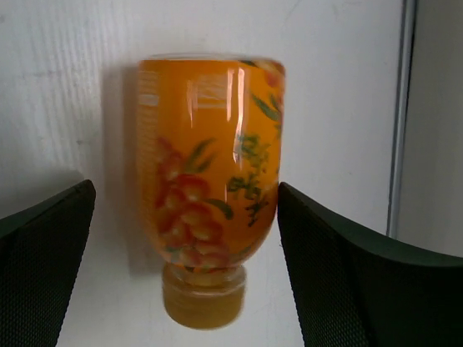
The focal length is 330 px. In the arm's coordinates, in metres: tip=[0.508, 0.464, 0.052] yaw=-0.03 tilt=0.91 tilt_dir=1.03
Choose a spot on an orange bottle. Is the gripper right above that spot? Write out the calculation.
Orange bottle: pixel (209, 125)
Where the gripper would land: (184, 188)
Error right in the picture ≈ -0.011 m, after correcting for the viewing angle (in raw pixels, the point is right of the landing spot)
Error up in the picture ≈ 0.031 m
Picture right, in the arm's axes = (cos(yaw), sin(yaw)) = (cos(-0.03), sin(-0.03)) = (1.000, -0.030)
Picture up, in the arm's axes = (-sin(yaw), cos(yaw)) = (0.030, 1.000)
Move = error right * picture right + error up * picture up = -0.011 * (1.000, -0.030) + 0.031 * (0.030, 1.000) = (-0.010, 0.031) m
New position = tip + move = (0.508, 0.464) + (-0.010, 0.031) = (0.498, 0.495) m
Distance to move = sqrt((-0.010)^2 + 0.031^2) = 0.033 m
Lined up (within 0.02 m)? 0.033 >= 0.02, so no
